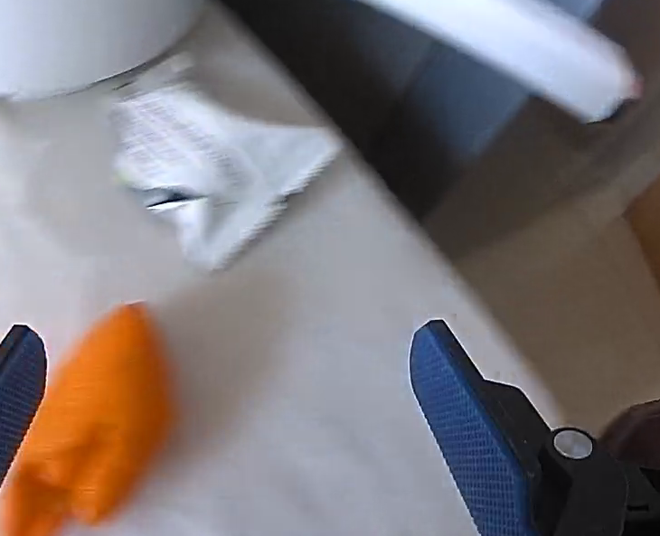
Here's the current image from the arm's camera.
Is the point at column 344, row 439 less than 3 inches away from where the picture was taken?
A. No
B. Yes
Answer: A
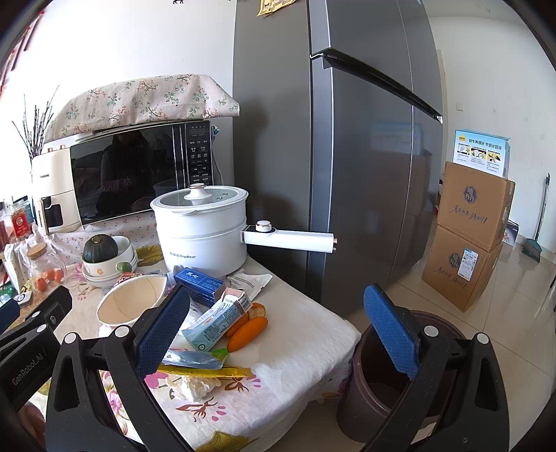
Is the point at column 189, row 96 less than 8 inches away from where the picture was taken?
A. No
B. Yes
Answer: A
